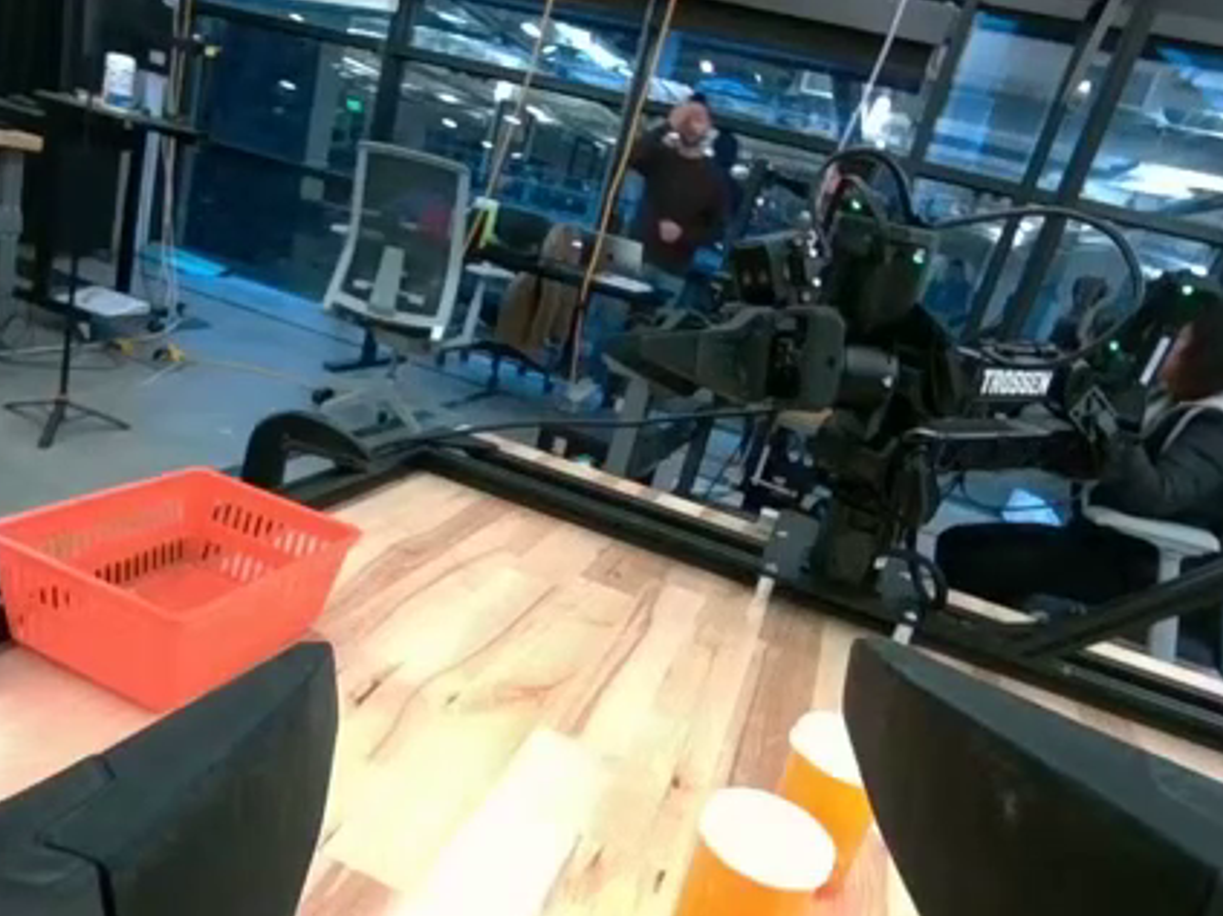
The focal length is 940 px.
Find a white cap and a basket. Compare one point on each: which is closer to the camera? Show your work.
White cap: at (761, 833), depth ≈ 31.4 cm
Basket: at (166, 573), depth ≈ 50.2 cm
Compare the depths: 31.4 < 50.2
Closer to the camera: white cap
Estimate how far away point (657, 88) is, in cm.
337.3
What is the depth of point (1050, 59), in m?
2.92
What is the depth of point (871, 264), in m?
0.61
